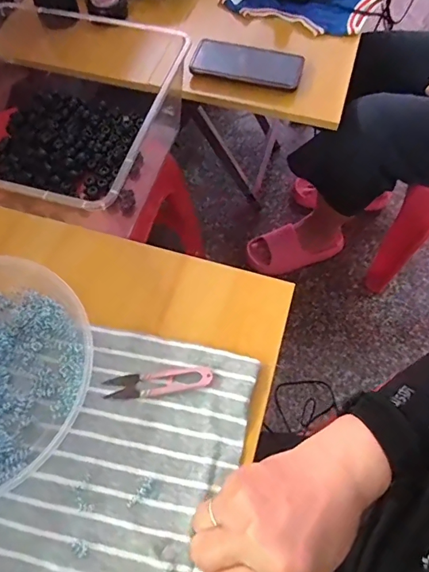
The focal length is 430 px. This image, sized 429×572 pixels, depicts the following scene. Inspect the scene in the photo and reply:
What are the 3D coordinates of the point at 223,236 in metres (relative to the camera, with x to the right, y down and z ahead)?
(0.024, -0.130, 1.129)

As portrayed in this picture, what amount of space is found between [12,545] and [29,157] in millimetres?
495

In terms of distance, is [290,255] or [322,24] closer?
[322,24]

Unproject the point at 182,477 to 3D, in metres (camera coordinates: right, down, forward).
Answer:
(-0.029, 0.166, 0.378)

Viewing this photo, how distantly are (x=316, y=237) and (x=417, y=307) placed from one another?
0.963ft

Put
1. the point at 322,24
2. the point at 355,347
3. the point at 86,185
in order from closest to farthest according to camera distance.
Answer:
the point at 86,185 < the point at 322,24 < the point at 355,347

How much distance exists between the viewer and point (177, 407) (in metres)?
0.404

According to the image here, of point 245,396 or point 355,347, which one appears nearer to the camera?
point 245,396

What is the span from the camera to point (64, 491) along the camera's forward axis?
0.371 metres

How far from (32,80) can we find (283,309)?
685 millimetres

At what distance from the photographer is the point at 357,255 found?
3.664 ft

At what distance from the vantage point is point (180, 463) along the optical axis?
384mm

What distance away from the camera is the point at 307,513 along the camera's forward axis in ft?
0.898

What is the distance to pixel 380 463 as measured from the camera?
0.989 ft

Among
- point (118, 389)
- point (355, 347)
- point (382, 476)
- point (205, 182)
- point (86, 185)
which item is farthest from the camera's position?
point (205, 182)

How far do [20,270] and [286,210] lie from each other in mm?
879

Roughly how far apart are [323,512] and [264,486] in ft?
0.125

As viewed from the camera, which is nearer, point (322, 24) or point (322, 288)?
point (322, 24)

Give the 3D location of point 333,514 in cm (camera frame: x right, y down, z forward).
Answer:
(7.4, 14.2, 27.5)

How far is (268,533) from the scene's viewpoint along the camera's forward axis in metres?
0.263

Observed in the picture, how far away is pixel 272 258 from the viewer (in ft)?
3.480

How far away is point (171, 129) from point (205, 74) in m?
0.101

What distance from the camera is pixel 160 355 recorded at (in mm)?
425
